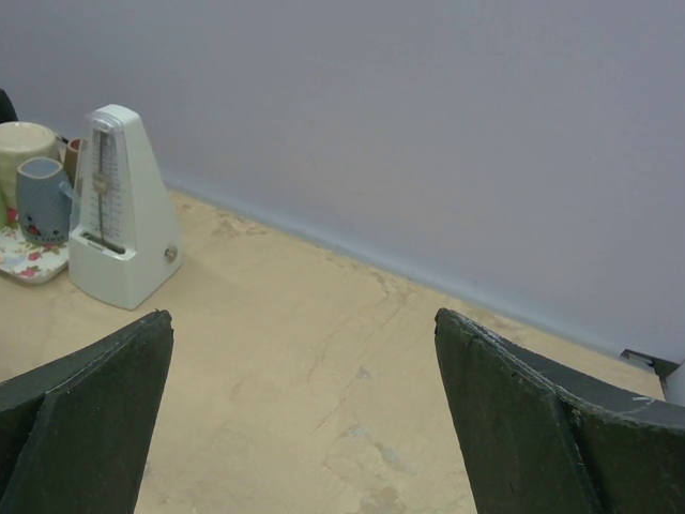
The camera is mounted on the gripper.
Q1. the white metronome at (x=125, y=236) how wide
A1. Best guess: 10.0 cm.

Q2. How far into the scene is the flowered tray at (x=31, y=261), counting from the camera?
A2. Its depth is about 53.8 cm.

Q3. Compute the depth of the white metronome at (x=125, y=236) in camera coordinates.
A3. Approximately 47.9 cm.

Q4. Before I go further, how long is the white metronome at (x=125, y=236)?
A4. It measures roughly 20.9 cm.

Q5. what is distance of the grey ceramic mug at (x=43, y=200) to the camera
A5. Roughly 52.9 cm.

